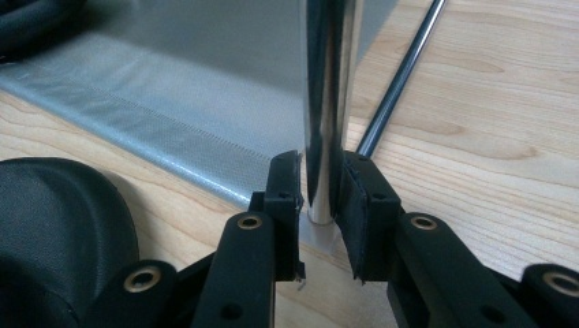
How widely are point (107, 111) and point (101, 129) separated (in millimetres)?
16

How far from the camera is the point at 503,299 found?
0.05 meters

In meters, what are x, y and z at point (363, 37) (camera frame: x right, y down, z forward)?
(0.053, -0.089, 0.210)

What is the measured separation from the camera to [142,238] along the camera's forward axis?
13.4 centimetres

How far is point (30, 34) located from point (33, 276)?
0.18 metres

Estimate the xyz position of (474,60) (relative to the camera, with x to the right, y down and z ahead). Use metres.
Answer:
(0.119, -0.066, 0.188)

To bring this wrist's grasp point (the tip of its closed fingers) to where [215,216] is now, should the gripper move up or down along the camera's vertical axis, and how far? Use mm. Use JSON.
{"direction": "down", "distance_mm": 18}

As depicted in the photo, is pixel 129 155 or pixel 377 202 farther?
pixel 129 155

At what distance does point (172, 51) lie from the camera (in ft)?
0.71

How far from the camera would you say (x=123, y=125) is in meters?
0.17

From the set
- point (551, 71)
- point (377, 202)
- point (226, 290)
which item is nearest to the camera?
point (226, 290)

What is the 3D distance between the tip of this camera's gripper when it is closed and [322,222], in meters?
0.02

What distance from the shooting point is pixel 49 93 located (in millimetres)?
195

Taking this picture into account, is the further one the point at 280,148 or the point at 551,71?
the point at 551,71

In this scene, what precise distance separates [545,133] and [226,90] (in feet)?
0.58

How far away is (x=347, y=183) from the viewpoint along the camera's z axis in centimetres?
8.8

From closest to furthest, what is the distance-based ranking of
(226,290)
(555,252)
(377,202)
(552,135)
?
(226,290)
(377,202)
(555,252)
(552,135)

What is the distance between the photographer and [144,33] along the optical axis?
0.23 metres

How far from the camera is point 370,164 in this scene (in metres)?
0.09

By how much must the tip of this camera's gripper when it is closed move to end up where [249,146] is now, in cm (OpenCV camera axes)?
(-3.0, -1.5, 4.6)

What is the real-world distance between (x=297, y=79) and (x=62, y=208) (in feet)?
0.45

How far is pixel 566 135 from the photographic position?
149mm

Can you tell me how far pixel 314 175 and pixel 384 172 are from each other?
7.2 cm

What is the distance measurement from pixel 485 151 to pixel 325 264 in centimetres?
10.0

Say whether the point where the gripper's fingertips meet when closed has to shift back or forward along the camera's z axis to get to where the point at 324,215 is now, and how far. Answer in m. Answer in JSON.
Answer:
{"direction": "back", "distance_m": 0.017}

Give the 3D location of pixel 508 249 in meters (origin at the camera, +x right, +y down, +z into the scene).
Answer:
(0.089, 0.035, 0.119)
